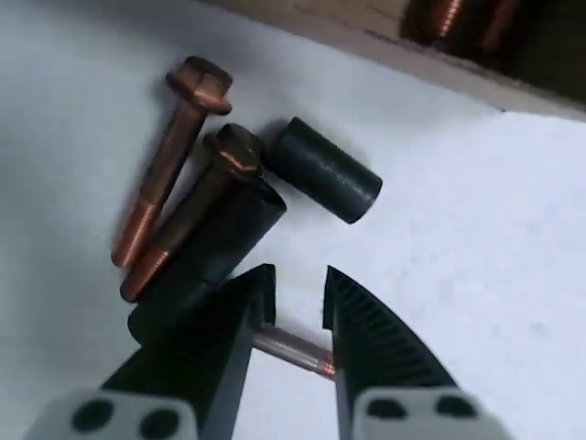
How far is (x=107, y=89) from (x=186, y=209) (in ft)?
0.147

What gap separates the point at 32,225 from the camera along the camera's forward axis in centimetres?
14.6

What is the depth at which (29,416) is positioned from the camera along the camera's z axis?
0.574 feet

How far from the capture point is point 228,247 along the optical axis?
128mm

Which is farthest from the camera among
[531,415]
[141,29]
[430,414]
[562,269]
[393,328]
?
[531,415]

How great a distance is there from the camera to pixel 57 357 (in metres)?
0.164

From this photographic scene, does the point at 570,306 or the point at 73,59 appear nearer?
the point at 73,59

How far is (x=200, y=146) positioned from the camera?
0.134 m

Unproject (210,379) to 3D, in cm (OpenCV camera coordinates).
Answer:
(-1.9, 3.3, 8.5)

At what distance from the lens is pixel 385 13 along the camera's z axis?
4.71 inches

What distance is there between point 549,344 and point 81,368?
7.19 inches

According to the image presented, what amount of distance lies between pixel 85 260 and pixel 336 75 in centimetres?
10.9

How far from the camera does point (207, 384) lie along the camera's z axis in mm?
84

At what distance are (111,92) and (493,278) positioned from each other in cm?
14.3

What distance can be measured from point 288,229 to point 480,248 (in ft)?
0.220

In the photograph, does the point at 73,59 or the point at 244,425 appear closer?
the point at 73,59

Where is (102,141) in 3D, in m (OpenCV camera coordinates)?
(-0.065, -0.026, 0.135)

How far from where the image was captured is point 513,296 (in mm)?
150

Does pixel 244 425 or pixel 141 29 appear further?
pixel 244 425

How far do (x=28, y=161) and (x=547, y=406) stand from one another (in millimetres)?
214

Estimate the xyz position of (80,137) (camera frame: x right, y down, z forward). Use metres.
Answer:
(-0.072, -0.027, 0.135)

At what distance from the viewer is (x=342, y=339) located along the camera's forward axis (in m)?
0.099

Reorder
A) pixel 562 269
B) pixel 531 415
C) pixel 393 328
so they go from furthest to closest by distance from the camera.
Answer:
pixel 531 415
pixel 562 269
pixel 393 328
